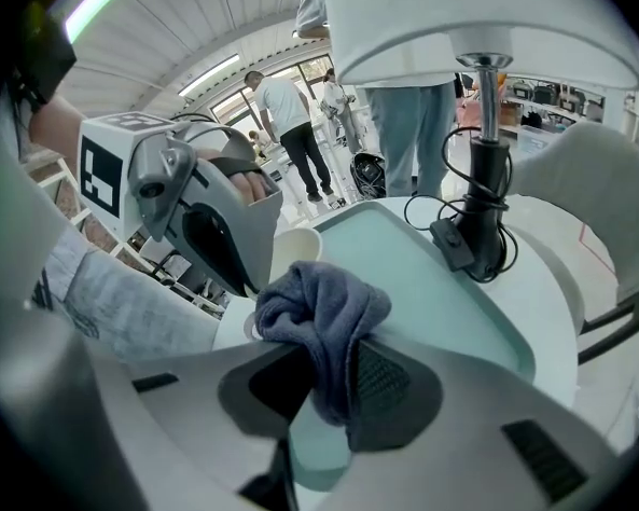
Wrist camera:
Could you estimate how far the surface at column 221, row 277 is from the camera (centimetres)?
13.4 centimeters.
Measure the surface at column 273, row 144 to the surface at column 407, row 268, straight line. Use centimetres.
195.3 centimeters.
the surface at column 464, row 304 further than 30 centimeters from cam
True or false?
False.
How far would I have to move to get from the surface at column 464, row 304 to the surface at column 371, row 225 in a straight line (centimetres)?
18.1 centimeters.
